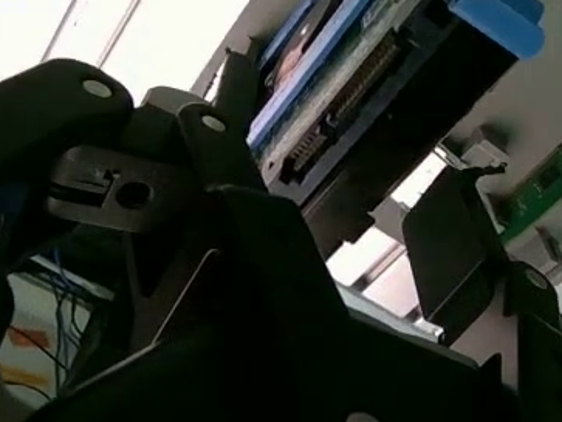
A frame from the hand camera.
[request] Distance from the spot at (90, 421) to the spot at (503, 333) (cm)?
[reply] around 6.8 centimetres
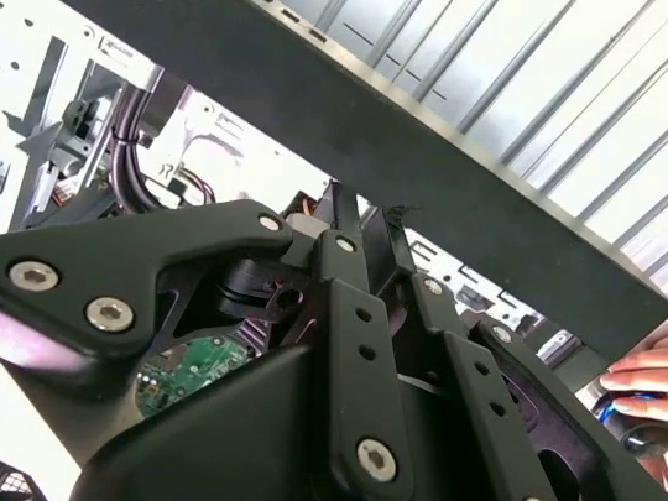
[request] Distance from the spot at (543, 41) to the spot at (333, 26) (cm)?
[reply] around 13.7 centimetres
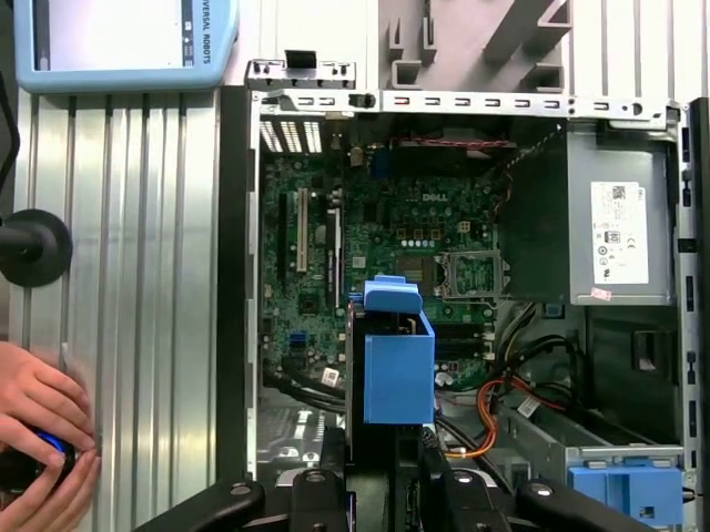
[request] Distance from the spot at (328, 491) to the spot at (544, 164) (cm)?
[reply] around 34.5 centimetres
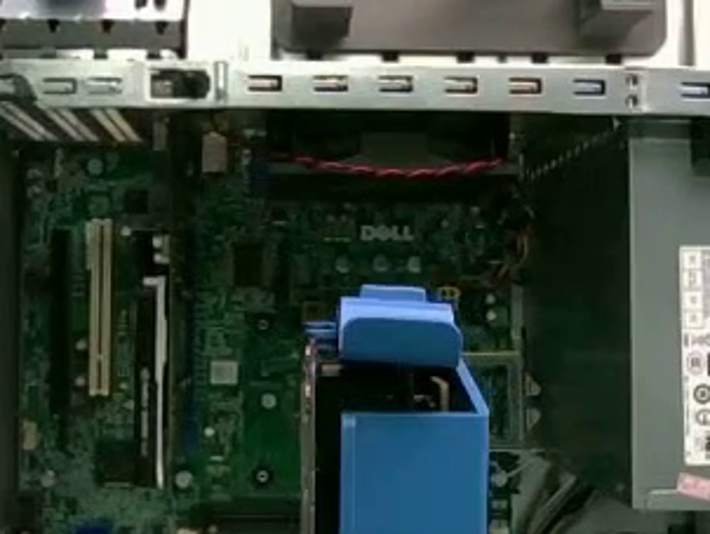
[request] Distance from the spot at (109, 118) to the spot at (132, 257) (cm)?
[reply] around 8.5 centimetres
